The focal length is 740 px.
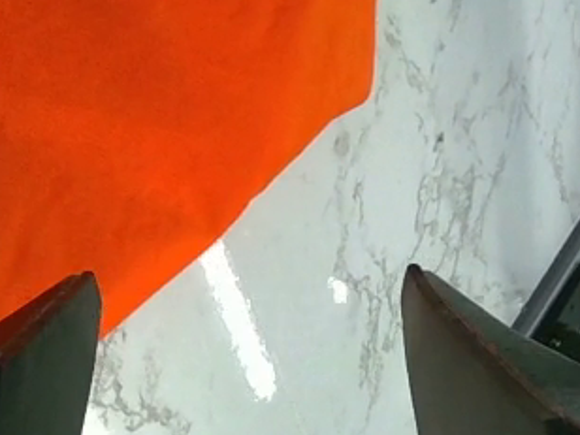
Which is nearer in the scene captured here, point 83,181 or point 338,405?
point 83,181

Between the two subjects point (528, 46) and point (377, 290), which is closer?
point (377, 290)

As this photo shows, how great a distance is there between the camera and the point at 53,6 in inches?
7.04

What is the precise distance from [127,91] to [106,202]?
0.03 m

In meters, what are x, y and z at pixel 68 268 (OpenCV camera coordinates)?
(-0.059, 0.013, 0.193)

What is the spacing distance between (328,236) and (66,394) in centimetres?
24.4

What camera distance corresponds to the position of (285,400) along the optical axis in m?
0.37

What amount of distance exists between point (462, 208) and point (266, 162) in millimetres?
256

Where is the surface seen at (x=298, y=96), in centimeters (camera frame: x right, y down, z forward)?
(0.3, -4.0, 24.3)

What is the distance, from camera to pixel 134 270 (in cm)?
21.3

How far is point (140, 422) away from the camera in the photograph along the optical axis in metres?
0.29

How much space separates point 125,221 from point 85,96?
37 millimetres

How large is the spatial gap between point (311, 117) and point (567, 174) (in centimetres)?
42.1

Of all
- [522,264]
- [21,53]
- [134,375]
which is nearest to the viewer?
[21,53]

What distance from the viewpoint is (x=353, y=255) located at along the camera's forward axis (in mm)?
381

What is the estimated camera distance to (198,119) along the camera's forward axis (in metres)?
0.22

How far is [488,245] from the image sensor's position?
0.52 metres

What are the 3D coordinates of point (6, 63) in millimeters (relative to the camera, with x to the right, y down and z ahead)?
(-68, -37, 172)

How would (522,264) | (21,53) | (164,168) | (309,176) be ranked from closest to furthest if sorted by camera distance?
(21,53), (164,168), (309,176), (522,264)

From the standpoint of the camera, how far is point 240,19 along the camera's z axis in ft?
0.70

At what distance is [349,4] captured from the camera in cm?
25.5

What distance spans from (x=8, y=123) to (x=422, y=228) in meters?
0.30

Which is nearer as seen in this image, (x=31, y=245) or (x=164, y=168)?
(x=31, y=245)
